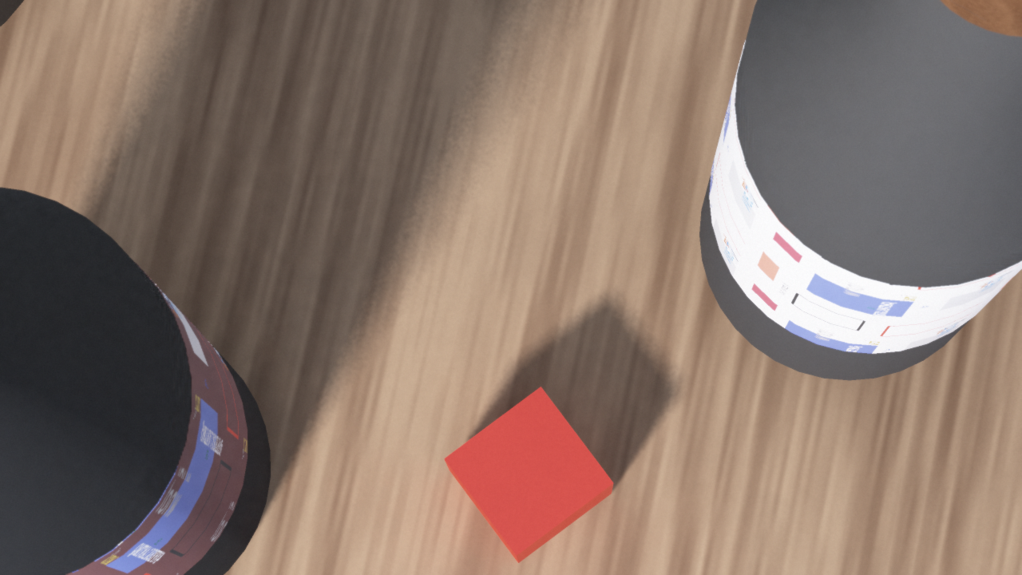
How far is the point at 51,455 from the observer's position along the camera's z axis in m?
0.375

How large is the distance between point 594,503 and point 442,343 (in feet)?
0.151

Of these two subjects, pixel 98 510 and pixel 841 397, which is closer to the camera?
pixel 98 510

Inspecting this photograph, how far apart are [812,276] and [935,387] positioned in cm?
10.3

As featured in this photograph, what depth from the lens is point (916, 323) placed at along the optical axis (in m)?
0.462

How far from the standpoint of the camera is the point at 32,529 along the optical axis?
1.265ft

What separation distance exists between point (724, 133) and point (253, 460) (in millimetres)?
116

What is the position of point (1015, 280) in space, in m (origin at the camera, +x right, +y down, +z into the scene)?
(0.102, -0.001, 0.539)

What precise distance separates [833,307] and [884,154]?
0.263 ft

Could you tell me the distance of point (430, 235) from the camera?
0.543 m

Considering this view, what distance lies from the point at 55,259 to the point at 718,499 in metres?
0.192

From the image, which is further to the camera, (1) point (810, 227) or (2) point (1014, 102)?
(1) point (810, 227)

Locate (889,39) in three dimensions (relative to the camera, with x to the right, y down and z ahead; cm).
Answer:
(5.1, -3.3, 35.8)

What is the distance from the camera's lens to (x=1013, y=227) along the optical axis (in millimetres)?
394

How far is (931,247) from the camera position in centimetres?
39.6

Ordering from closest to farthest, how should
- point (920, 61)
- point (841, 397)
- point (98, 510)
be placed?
point (920, 61) → point (98, 510) → point (841, 397)

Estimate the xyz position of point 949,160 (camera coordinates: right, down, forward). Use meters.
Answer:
(0.062, -0.018, 0.375)

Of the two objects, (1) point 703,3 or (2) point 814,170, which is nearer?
(2) point 814,170

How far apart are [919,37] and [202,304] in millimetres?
230

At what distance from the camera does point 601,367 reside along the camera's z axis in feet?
1.764

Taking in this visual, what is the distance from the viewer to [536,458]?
51.2 centimetres

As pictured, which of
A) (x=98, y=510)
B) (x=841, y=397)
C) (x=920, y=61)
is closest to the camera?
(x=920, y=61)

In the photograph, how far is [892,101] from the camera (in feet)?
1.211
